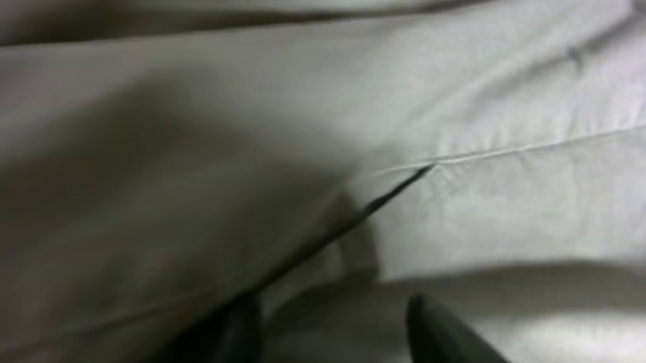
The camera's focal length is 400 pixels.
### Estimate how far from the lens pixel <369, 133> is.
About 13.7 centimetres.

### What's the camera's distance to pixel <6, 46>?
About 12.2 centimetres.

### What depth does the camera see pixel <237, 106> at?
About 13.0 centimetres.

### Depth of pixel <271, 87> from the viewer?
About 13.3 centimetres.

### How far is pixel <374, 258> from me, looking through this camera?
About 13.3 centimetres.

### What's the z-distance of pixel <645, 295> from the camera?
About 14.9 centimetres.

